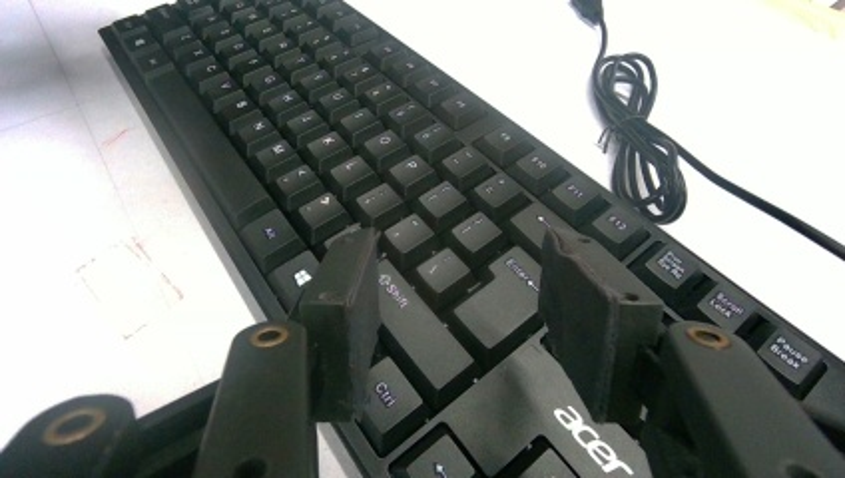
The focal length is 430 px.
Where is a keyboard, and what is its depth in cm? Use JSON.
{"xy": [329, 140], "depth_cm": 18.1}
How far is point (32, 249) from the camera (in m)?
0.174
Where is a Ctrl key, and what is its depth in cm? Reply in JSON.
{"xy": [395, 411], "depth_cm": 11.8}
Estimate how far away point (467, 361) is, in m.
0.126
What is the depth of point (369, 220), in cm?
15.7
